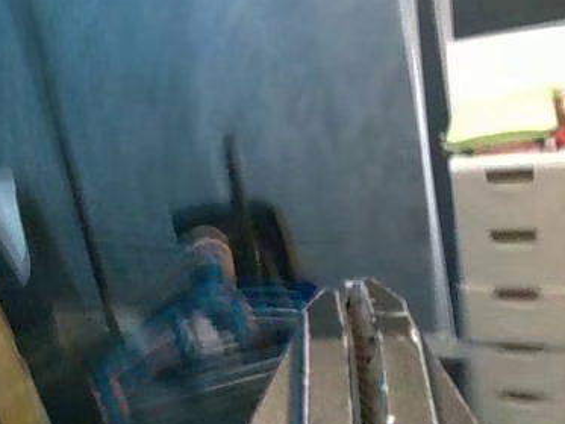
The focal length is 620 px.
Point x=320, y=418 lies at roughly 7.3 cm from the camera.
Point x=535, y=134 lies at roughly 123.4 cm from the camera.
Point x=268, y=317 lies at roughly 75.0 cm from the camera.
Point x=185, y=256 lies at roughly 71.7 cm from the camera.
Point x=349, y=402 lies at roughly 7.5 cm from the camera.
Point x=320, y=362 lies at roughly 8.0 cm from the camera.
